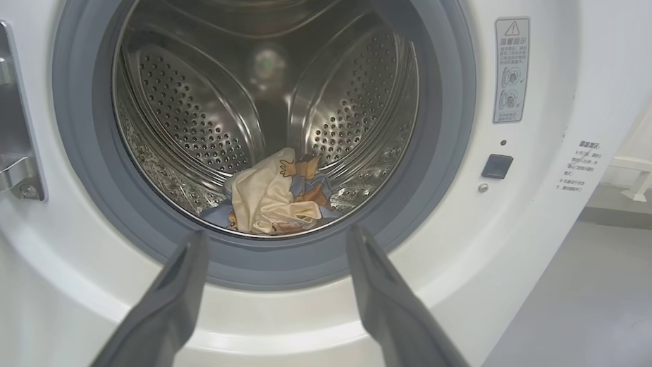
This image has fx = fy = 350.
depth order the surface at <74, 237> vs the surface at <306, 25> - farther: The surface at <306, 25>.
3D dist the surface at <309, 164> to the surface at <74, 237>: 0.303 m.
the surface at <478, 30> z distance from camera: 0.245 m.
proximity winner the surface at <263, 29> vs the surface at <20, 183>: The surface at <20, 183>.
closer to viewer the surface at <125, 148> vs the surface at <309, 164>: The surface at <125, 148>.
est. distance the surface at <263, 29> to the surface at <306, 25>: 0.062 m.
